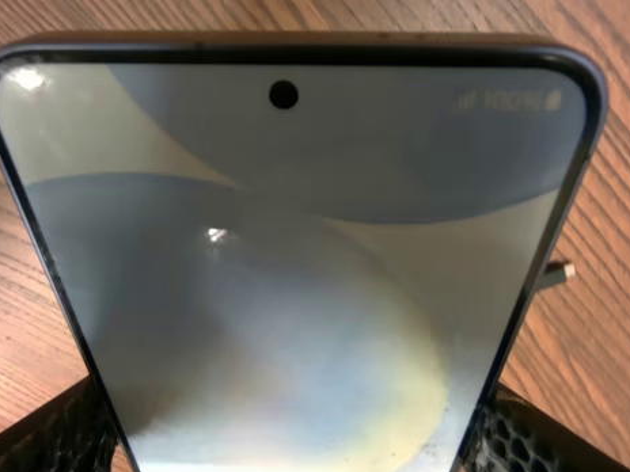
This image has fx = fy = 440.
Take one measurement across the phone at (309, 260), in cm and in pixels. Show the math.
Physical span ≈ 7.6 cm
Edges: (42, 260), (545, 260)
Apparent span = 545 - 42 = 503 px
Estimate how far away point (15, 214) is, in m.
0.23
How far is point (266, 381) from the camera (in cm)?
8.2
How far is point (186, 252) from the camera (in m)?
0.07
